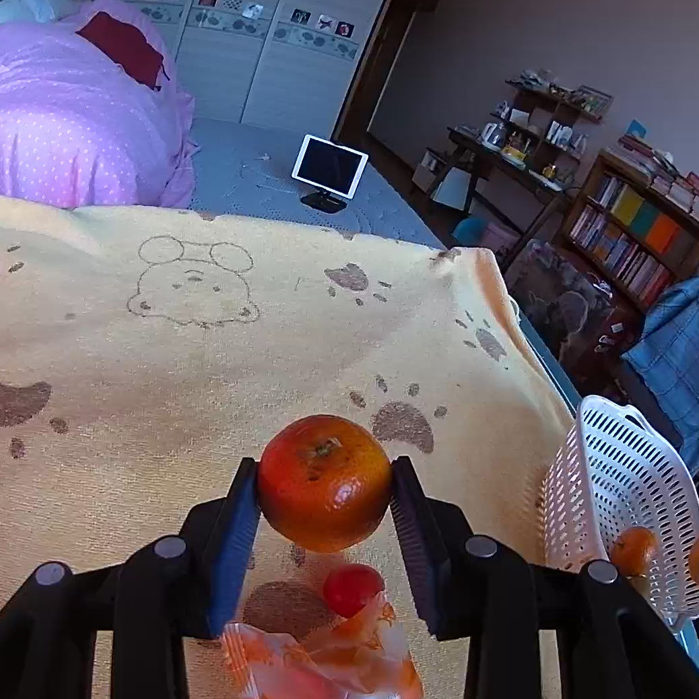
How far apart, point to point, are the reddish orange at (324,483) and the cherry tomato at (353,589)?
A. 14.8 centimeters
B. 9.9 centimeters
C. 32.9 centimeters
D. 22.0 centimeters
B. 9.9 centimeters
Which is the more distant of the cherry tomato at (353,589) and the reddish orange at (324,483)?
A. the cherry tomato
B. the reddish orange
A. the cherry tomato
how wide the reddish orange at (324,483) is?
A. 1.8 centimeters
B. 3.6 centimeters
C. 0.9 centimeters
B. 3.6 centimeters
